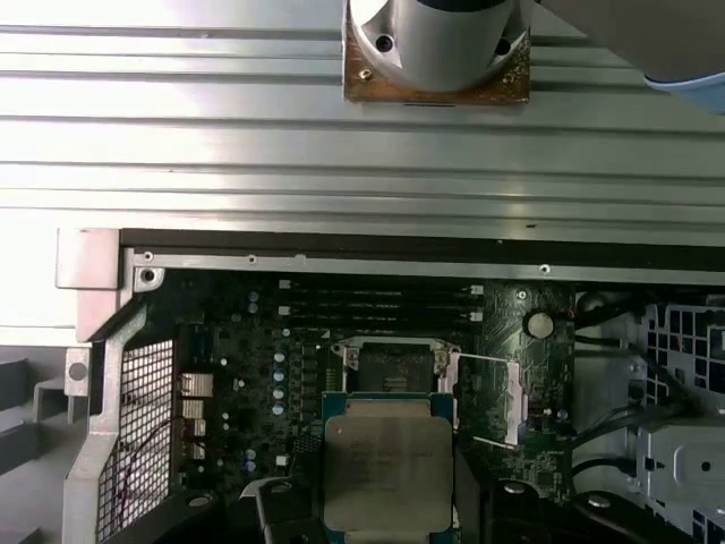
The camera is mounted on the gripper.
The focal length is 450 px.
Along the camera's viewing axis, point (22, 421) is 37.2 centimeters out.
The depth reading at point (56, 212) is 38.6 centimeters.
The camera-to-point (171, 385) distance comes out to 32.1 centimeters.
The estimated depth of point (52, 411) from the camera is 34.6 centimeters.
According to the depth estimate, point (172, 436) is 32.2 centimeters from the camera.
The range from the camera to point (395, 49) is 34.8 centimeters.
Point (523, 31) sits 35.1 centimeters from the camera.
